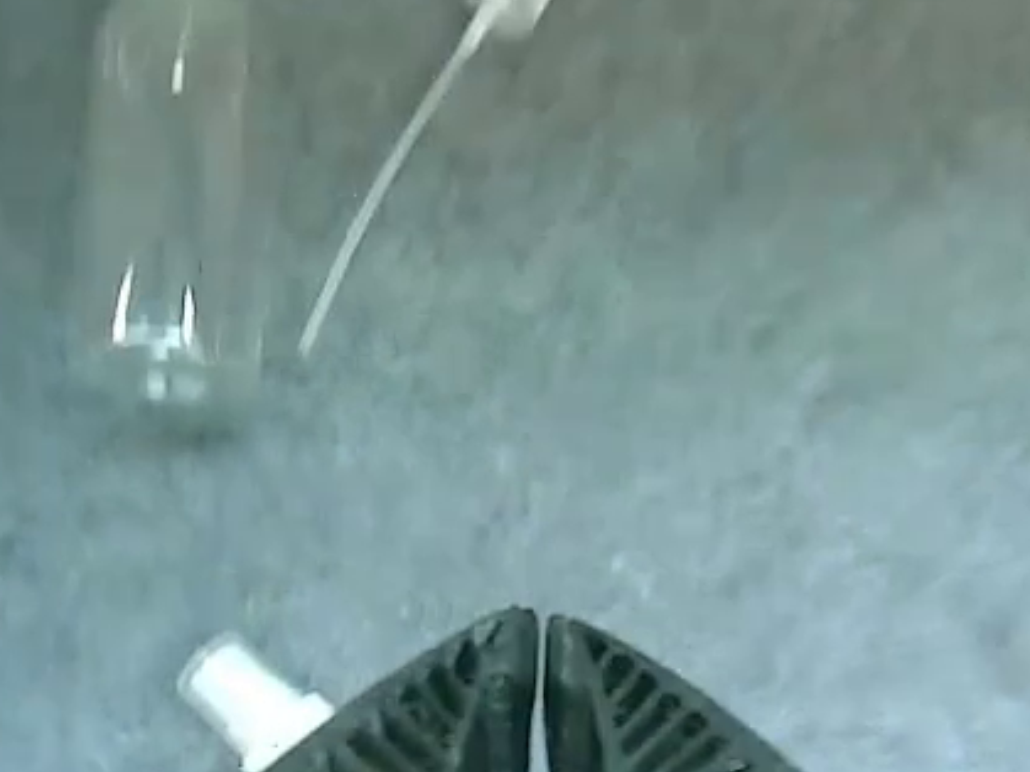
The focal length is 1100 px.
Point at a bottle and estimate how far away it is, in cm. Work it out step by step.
Pixel: (168, 279)
Endpoints: (84, 180), (242, 180)
Span in the image = 242 - 84 = 158 px
Real span ≈ 4.0 cm
Depth = focal length × real span / span in the image = 1100 × 4.0 / 158 = 27.8 cm
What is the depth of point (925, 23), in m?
0.305
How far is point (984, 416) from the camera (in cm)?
28.3
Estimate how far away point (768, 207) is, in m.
0.292
